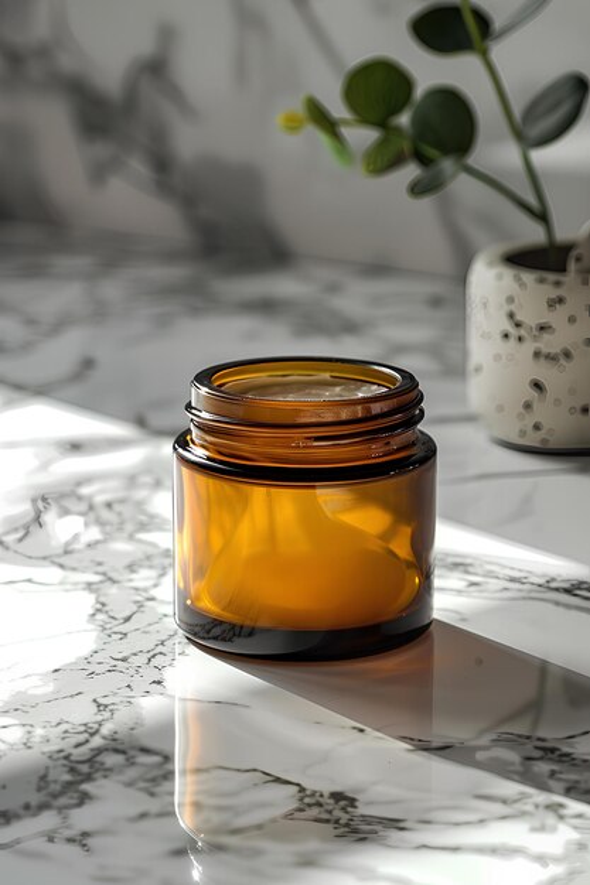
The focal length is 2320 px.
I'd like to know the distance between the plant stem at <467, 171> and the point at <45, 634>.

24.8 centimetres.

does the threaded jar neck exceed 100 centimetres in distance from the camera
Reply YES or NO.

NO.

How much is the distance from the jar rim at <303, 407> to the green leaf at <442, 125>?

22.0 centimetres.

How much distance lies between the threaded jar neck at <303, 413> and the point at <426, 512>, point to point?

4.1 centimetres.

